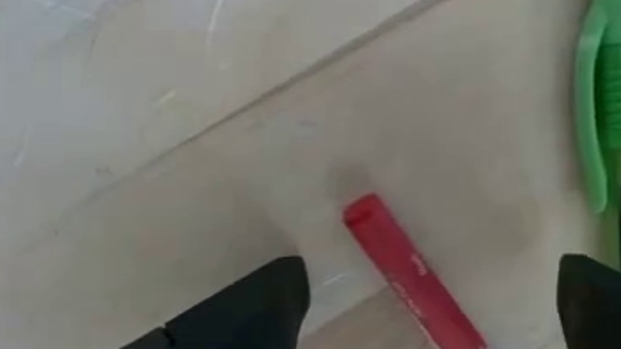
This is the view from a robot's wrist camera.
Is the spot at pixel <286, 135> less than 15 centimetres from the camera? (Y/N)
Y.
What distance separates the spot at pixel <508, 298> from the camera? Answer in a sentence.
The spot at pixel <508, 298> has a depth from the camera of 9.8 centimetres.
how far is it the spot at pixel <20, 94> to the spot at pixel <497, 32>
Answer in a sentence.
From the spot at pixel <20, 94> to the spot at pixel <497, 32> it is 7.2 centimetres.
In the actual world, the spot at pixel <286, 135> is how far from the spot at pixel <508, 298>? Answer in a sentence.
Measured point to point, the spot at pixel <286, 135> and the spot at pixel <508, 298> are 4.8 centimetres apart.
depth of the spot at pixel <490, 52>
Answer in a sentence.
The z-distance from the camera to the spot at pixel <490, 52> is 8.7 centimetres.
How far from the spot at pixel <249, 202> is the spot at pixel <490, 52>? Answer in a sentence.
The spot at pixel <490, 52> and the spot at pixel <249, 202> are 4.5 centimetres apart.
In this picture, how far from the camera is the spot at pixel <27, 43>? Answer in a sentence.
From where the picture was taken, the spot at pixel <27, 43> is about 8.9 centimetres away.
